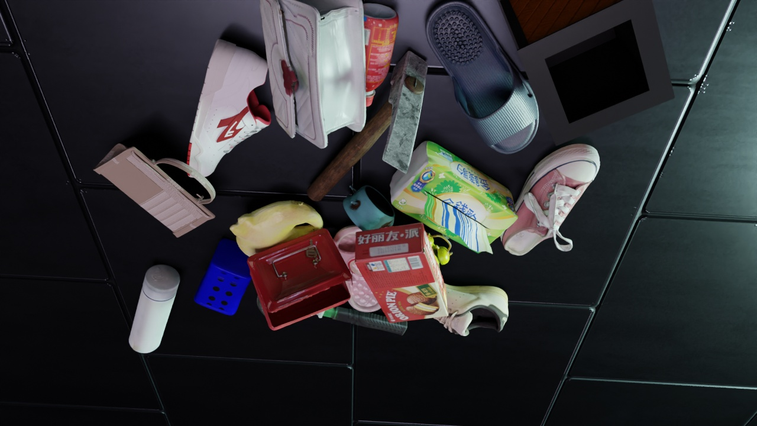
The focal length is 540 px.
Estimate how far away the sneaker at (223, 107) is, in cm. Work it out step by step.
Opposite edges: (240, 46), (207, 176)
Physical size across the line of sight: about 20.3 cm
Apparent size = sqrt((240 - 207)^2 + (176 - 46)^2) = 134 px
Distance = focal length * physical size / apparent size = 540 * 20.3 / 134 = 81.8 cm
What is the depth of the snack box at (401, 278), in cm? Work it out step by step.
Opposite edges: (390, 226), (406, 321)
Physical size across the line of sight: about 16.6 cm
Apparent size = sqrt((406 - 390)^2 + (321 - 226)^2) = 96 px
Distance = focal length * physical size / apparent size = 540 * 16.6 / 96 = 93.4 cm
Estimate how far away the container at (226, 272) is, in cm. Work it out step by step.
Opposite edges: (235, 241), (205, 307)
Physical size across the line of sight: about 13.8 cm
Apparent size = sqrt((235 - 205)^2 + (307 - 241)^2) = 72 px
Distance = focal length * physical size / apparent size = 540 * 13.8 / 72 = 103.5 cm
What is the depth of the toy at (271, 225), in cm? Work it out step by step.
Opposite edges: (236, 241), (315, 209)
Physical size across the line of sight: about 15.2 cm
Apparent size = sqrt((315 - 236)^2 + (241 - 209)^2) = 85 px
Distance = focal length * physical size / apparent size = 540 * 15.2 / 85 = 96.6 cm
